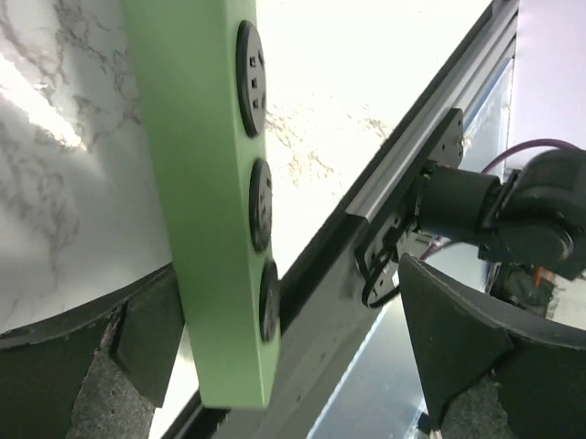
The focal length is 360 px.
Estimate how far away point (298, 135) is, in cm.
19.8
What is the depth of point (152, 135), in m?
0.11
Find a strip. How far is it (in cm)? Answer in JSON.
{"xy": [197, 184], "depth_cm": 11.1}
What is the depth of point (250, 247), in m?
0.12
